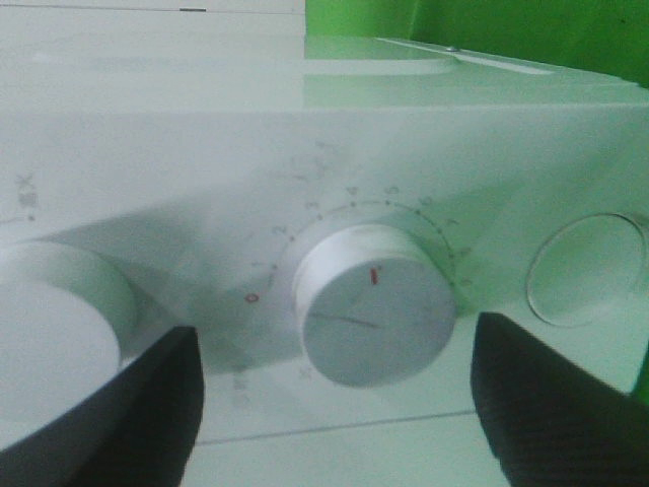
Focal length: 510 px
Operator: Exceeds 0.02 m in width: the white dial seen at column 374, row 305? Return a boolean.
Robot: true
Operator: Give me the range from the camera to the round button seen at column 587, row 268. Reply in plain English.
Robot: That's 0.130 m.
